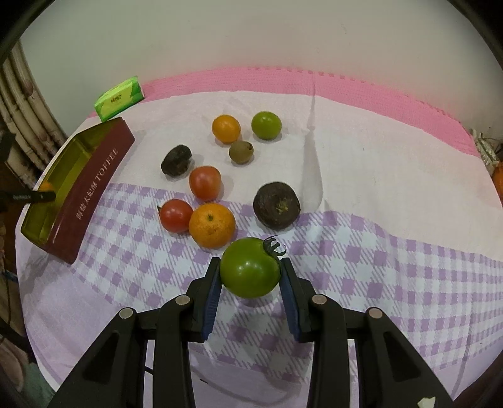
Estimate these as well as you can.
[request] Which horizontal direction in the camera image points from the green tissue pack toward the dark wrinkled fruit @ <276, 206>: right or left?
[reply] right
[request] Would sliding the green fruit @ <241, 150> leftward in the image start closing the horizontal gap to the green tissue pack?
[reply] yes
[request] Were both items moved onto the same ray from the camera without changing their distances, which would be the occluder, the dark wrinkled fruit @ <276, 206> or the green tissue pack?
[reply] the dark wrinkled fruit
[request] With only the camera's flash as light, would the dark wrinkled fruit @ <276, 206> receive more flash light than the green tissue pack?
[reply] yes
